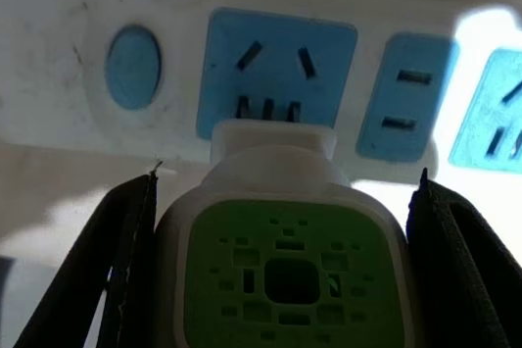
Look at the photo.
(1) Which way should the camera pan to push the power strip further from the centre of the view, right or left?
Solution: Right
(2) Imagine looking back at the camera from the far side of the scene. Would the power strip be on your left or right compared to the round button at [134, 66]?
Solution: Right
